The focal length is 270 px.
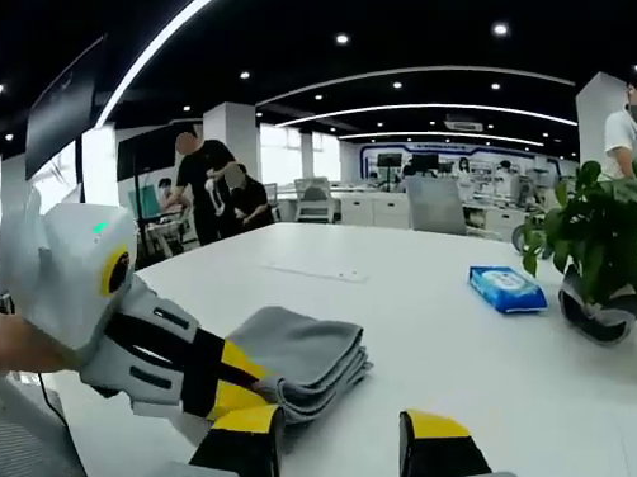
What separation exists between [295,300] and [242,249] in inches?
19.53

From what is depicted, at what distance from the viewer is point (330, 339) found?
279mm

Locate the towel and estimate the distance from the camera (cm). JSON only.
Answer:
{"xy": [306, 346], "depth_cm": 27.1}

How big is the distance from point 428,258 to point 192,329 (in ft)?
2.15

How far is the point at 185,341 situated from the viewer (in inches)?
5.97

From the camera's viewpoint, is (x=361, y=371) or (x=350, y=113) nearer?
(x=361, y=371)

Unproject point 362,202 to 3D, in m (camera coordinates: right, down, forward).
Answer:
(0.463, -0.394, 2.839)

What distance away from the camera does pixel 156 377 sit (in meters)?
0.12

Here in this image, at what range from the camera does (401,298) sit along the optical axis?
0.46 meters

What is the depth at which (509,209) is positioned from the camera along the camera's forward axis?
2.10 m

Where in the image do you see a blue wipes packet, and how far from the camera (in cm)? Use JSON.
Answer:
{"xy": [505, 288], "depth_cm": 38.6}

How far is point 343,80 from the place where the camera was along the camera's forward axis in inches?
145.02

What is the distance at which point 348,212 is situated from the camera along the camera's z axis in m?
2.92

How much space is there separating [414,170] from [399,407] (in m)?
5.52

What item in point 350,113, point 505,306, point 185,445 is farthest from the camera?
point 350,113

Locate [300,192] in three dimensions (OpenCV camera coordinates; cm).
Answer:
(-21.7, -54.7, 311.3)

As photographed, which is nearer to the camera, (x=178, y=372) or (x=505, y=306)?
(x=178, y=372)

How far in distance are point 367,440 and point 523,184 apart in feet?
11.28

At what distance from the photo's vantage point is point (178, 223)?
2207 millimetres

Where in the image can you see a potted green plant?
[613,245]
